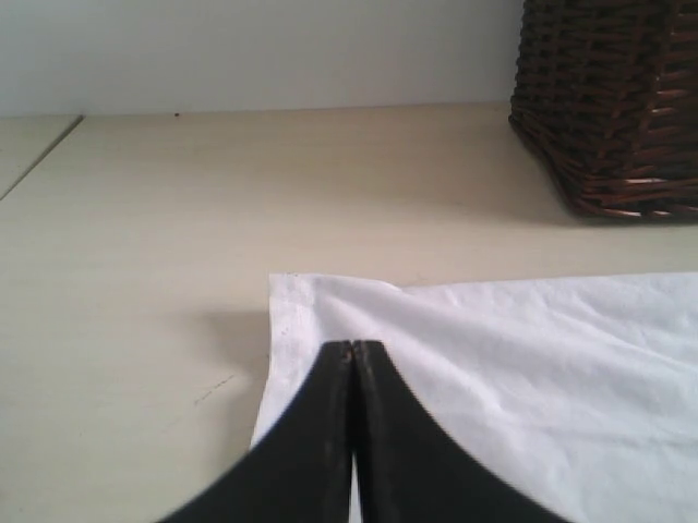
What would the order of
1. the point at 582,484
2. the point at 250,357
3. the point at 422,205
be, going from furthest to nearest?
the point at 422,205 > the point at 250,357 > the point at 582,484

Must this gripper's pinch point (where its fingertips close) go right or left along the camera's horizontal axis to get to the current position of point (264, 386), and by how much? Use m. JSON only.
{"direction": "left", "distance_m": 0.051}

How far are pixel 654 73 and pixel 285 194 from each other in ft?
1.003

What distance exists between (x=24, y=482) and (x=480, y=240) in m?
0.334

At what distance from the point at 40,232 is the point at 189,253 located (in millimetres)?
140

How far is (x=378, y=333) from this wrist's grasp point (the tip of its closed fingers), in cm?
22.0

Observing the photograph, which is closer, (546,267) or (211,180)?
(546,267)

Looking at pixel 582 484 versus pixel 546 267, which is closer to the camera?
pixel 582 484

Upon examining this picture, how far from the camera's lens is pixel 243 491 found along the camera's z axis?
0.211 ft

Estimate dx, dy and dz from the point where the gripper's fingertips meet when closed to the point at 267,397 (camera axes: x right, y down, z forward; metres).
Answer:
(-0.047, 0.059, 0.187)

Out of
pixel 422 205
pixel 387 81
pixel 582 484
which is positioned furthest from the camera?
pixel 387 81

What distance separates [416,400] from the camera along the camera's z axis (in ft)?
0.296

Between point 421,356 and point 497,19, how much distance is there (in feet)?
1.420

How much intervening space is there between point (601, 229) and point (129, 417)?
0.367 m

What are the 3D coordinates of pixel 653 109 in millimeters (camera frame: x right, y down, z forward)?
(211, -88, 373)

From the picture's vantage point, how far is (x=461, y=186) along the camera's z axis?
0.498 m

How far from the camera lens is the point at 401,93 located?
650 millimetres

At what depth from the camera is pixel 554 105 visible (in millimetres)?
480

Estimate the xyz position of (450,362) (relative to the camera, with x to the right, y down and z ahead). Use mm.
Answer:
(62, 74, 318)

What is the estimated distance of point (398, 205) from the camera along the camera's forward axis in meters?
0.478

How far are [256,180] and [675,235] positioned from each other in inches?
14.34

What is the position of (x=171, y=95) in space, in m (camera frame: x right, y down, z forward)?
(-0.213, -0.173, 0.655)

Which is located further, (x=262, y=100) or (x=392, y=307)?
(x=262, y=100)

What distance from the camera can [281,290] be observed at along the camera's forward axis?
0.380 metres

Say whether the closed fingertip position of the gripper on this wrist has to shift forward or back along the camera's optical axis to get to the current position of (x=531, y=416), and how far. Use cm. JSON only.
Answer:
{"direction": "forward", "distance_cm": 16.5}

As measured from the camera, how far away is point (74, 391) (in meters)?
0.322

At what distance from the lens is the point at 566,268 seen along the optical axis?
0.397m
